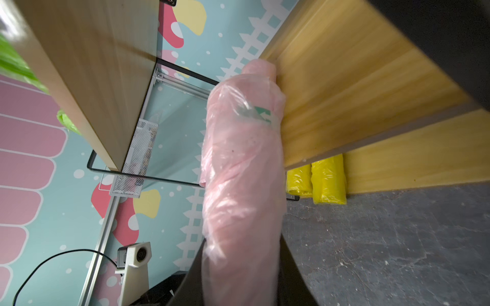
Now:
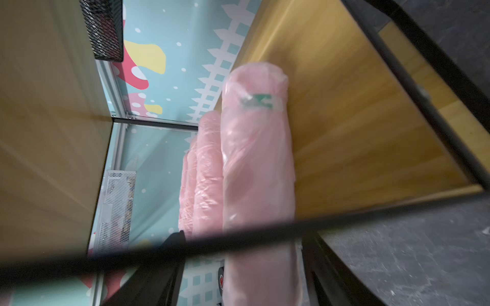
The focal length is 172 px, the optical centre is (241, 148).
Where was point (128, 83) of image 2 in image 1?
[164, 39]
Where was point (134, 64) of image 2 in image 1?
[175, 19]
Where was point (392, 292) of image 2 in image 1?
[386, 262]
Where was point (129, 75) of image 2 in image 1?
[167, 29]
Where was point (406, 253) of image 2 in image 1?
[408, 229]
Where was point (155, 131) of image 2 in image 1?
[179, 94]
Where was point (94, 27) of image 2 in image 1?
out of view
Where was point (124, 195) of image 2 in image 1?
[144, 143]
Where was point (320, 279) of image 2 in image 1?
on the gripper
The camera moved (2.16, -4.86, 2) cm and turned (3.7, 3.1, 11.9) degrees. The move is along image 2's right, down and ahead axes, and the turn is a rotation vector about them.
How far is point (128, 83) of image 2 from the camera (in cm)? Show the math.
In image 1: (164, 39)
Lens distortion: small, but non-square pixels can throw off triangulation
Estimated depth ≈ 59.4 cm
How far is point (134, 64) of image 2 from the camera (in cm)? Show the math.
In image 1: (175, 19)
Lens distortion: small, but non-square pixels can throw off triangulation
Estimated depth ≈ 52.4 cm
